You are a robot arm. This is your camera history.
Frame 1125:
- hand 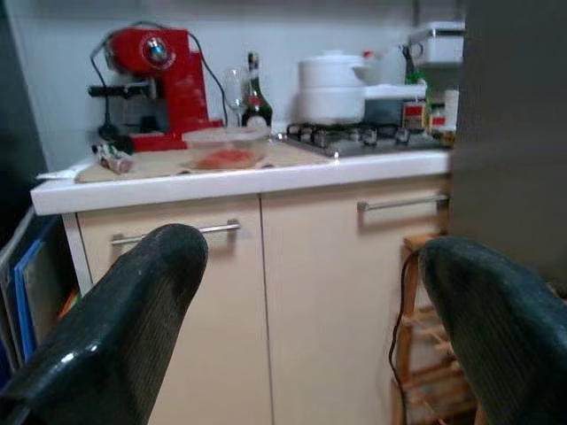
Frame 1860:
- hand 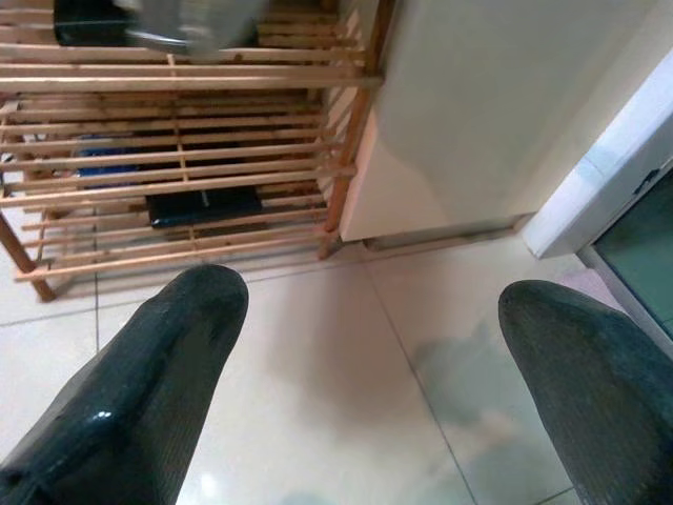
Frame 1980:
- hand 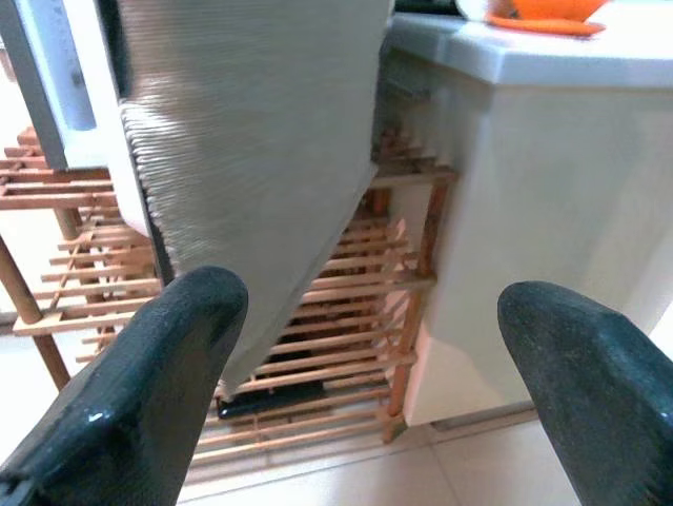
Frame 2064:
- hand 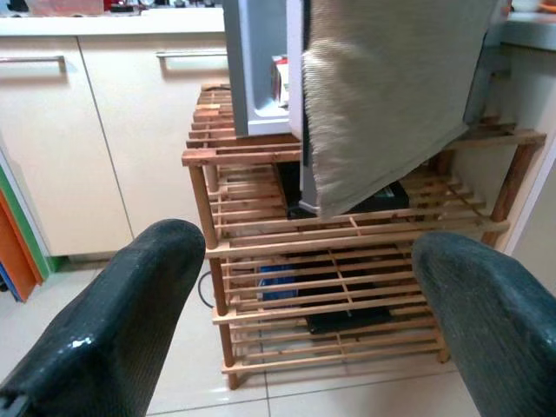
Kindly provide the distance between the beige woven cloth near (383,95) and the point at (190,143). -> 34.1 centimetres.
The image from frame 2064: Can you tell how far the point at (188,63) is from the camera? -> 91.1 centimetres.
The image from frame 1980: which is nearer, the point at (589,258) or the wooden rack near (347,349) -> The point at (589,258).
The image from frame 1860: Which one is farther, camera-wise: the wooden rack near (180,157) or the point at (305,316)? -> The point at (305,316).
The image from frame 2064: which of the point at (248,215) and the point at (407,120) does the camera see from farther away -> The point at (248,215).
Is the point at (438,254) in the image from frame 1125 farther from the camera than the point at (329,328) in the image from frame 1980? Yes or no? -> No.
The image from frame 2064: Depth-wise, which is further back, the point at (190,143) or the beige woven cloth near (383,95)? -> The point at (190,143).
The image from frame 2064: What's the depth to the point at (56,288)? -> 117.9 centimetres.
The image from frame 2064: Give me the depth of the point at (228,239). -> 66.0 centimetres.
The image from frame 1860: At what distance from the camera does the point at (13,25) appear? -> 54.9 centimetres.
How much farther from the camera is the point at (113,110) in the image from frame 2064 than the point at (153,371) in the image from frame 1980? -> 88.8 centimetres.
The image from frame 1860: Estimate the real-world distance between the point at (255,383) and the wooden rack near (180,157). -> 41.4 centimetres.
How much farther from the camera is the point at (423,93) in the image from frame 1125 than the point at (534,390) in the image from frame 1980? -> 88.6 centimetres.
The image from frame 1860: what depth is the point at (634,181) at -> 91.8 centimetres.
